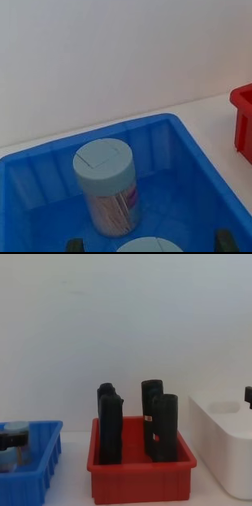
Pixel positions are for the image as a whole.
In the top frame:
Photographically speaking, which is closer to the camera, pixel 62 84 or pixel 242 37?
pixel 62 84

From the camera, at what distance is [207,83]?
45.5cm

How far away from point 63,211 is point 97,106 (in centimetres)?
15.9

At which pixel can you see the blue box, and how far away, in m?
(14, 209), 0.266 m

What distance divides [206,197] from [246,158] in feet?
0.39

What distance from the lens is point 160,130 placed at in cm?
31.9

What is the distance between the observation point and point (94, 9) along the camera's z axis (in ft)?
1.17

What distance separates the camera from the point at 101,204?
258 millimetres

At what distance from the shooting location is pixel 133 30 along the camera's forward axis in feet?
1.25

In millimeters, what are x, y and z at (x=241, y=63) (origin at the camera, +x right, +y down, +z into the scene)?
(164, -89, 452)

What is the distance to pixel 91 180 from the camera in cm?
24.0

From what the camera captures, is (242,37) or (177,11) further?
(242,37)

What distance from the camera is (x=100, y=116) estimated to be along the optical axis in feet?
1.44

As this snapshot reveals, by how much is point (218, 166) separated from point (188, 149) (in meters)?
0.09

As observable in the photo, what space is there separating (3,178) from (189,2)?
283 mm

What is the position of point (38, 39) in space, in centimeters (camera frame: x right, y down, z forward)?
(-9.6, -9.5, 35.9)

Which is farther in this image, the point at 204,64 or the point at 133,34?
the point at 204,64

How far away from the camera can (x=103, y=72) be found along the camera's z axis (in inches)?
15.85
